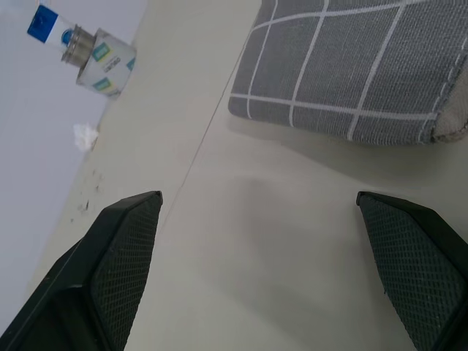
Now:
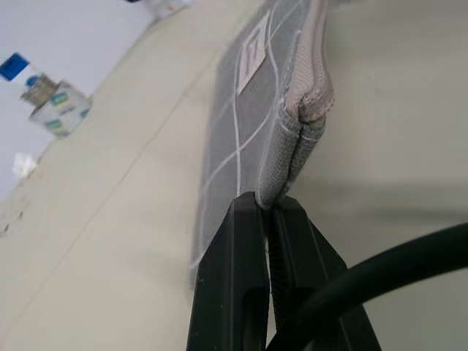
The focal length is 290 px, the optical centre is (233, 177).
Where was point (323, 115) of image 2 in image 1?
moved
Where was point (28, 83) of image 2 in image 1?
[63, 41]
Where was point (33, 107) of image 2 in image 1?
[77, 68]
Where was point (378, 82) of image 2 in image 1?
out of view
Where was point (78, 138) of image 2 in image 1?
[132, 94]
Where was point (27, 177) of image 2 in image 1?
[91, 149]
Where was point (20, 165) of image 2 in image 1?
[81, 137]
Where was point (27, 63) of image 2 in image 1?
[56, 15]
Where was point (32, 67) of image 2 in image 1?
[62, 20]
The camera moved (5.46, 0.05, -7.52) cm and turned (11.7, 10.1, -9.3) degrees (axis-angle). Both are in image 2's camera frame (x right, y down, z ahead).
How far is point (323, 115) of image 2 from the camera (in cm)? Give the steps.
Match in image 1: it moved, so can't triangulate
Depth by eye ≈ 6.3 cm
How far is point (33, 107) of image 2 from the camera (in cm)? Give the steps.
Match in image 1: (77, 68)
Lens distortion: small
Without the rotation = (77, 68) rotated by (-11.7, -10.1, 9.3) degrees = (34, 95)
Disparity in y = 95 - 107 = -12 px
Pixels from centre = 95 - 177 = -82 px
Depth = (focal length * move down - pixels from centre * move ahead) / disparity = (290 * 0.05 - (-82) * (-7.52)) / (-12) = (14.5 - 616.64) / (-12) = -602.14 / (-12) = 50.2 cm
